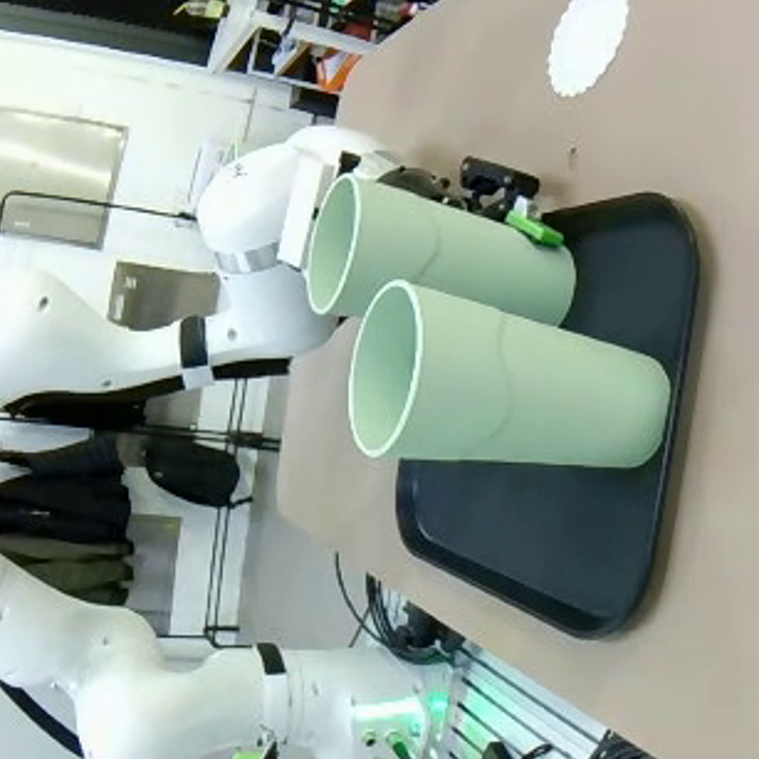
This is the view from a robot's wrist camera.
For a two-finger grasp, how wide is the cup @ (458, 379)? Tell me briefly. 7.2 cm or so.
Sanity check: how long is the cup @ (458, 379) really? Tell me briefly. About 17.0 cm.
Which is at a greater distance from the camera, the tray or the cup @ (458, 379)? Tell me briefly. The tray, I'd say.
